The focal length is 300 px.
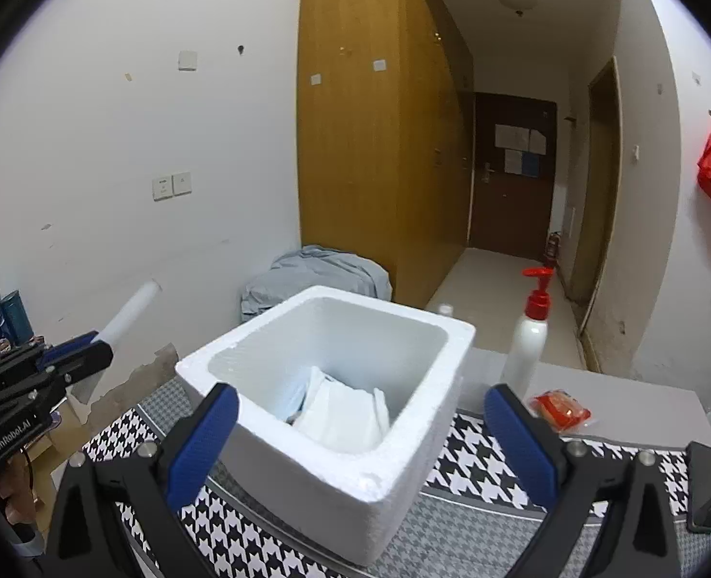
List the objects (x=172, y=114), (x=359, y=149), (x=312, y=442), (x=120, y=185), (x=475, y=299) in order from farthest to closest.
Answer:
(x=475, y=299), (x=359, y=149), (x=172, y=114), (x=120, y=185), (x=312, y=442)

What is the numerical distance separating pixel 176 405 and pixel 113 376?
82.7cm

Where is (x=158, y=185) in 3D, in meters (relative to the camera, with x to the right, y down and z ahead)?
(-0.726, -0.390, 0.867)

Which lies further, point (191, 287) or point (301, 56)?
point (301, 56)

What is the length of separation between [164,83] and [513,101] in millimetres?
3581

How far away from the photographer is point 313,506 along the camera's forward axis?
13.8 centimetres

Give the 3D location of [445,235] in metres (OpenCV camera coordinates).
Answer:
(0.759, -0.456, 2.405)

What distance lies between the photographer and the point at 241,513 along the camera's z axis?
0.705ft

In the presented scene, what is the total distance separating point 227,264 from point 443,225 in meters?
1.668

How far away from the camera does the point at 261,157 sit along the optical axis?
127.6 centimetres

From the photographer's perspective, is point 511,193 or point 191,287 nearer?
point 191,287

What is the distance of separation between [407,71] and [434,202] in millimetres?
933

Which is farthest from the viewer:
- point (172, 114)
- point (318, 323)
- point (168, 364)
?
point (168, 364)

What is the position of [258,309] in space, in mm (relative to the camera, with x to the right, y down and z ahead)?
(-432, 87, 1262)

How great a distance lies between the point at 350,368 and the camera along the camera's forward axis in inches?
11.91

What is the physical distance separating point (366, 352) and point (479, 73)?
3.979 metres

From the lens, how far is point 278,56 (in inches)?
44.73

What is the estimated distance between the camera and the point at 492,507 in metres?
0.213

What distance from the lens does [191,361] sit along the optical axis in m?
0.191

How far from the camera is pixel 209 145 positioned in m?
1.011

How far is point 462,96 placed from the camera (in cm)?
230.0

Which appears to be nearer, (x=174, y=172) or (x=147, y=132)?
(x=147, y=132)

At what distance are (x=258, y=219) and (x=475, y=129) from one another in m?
3.061
